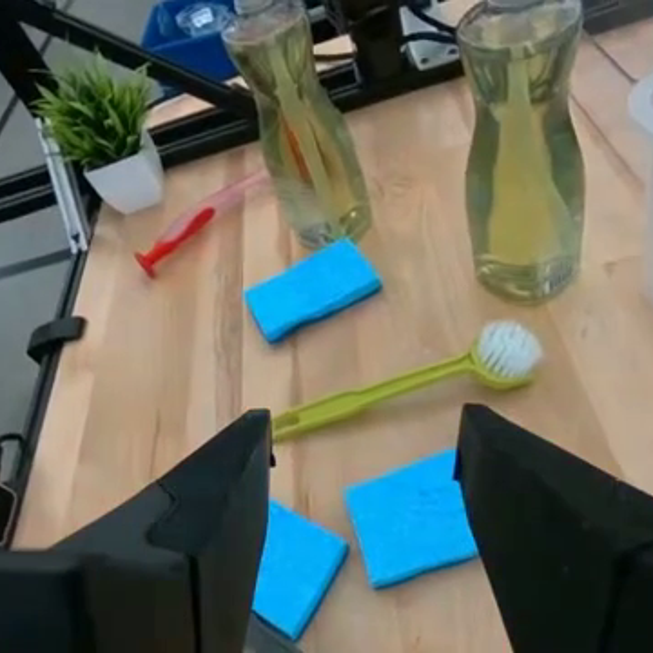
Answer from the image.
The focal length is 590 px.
Filling the blank in 'the bottle at (514, 33) is to the ___ of the light-blue sponge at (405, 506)', which word makes it true, right or left? -> right
Hand placement for shoving the light-blue sponge toward the gripper: right or left side of it, from the camera's view? -> right
To keep clear of the bottle at (514, 33), should the operator jog the gripper to the left or right, as seen in the camera image? -> left
